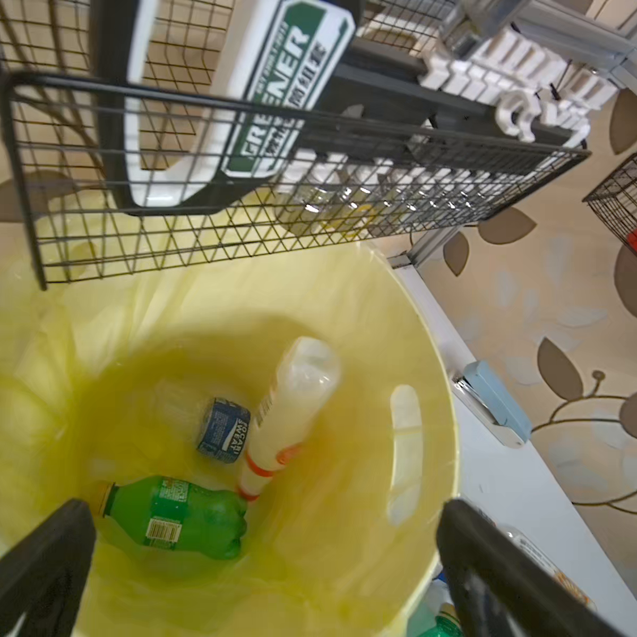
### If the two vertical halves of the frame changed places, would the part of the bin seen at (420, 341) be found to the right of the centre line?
No.

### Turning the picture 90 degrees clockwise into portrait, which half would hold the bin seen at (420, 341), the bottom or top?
Bottom.

